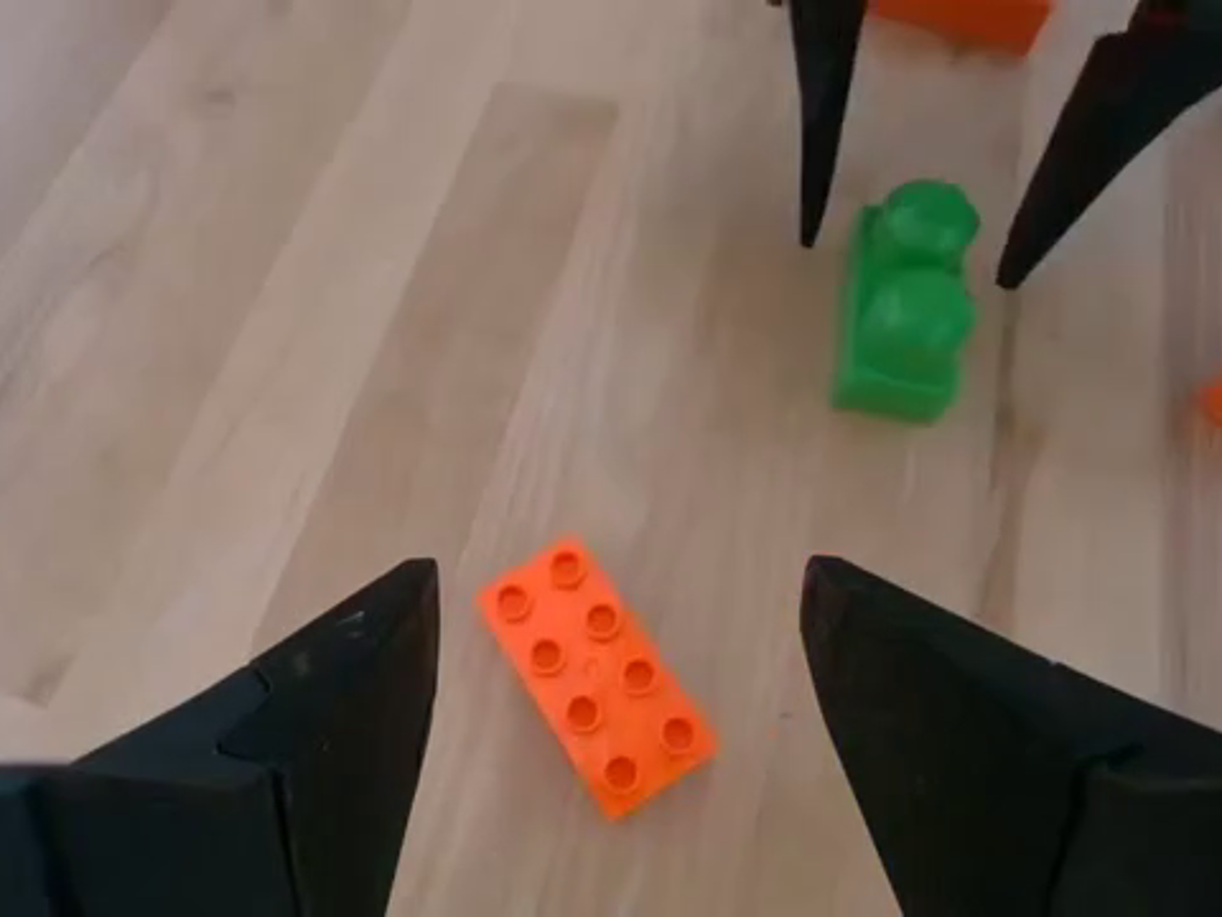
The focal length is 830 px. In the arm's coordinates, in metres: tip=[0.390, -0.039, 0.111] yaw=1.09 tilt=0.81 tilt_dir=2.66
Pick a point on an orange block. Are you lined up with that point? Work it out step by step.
Orange block: pixel (619, 711)
Where the gripper would land if lowered straight down: (589, 725)
Error right in the picture: about 0.008 m
Error up in the picture: about 0.003 m
Picture right, in the arm's axes = (cos(yaw), sin(yaw)) = (cos(1.09), sin(1.09)) = (0.462, 0.887)
Picture up, in the arm's axes = (-sin(yaw), cos(yaw)) = (-0.887, 0.462)
Move = error right * picture right + error up * picture up = 0.008 * (0.462, 0.887) + 0.003 * (-0.887, 0.462) = (0.001, 0.008) m
Goal = tip + move = (0.390, -0.039) + (0.001, 0.008) = (0.391, -0.031) m
Distance to move = sqrt(0.001^2 + 0.008^2) = 0.008 m
Lined up (within 0.02 m)? 0.008 < 0.02, so yes
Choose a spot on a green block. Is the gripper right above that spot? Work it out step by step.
Green block: pixel (907, 304)
Where the gripper would land if lowered straight down: (589, 725)
Error right in the picture: about 0.085 m
Error up in the picture: about 0.102 m
Picture right, in the arm's axes = (cos(yaw), sin(yaw)) = (cos(1.09), sin(1.09)) = (0.462, 0.887)
Picture up, in the arm's axes = (-sin(yaw), cos(yaw)) = (-0.887, 0.462)
Move = error right * picture right + error up * picture up = 0.085 * (0.462, 0.887) + 0.102 * (-0.887, 0.462) = (-0.051, 0.123) m
Goal = tip + move = (0.390, -0.039) + (-0.051, 0.123) = (0.339, 0.084) m
Distance to move = sqrt((-0.051)^2 + 0.123^2) = 0.133 m
Lined up (within 0.02 m)? 0.133 >= 0.02, so no
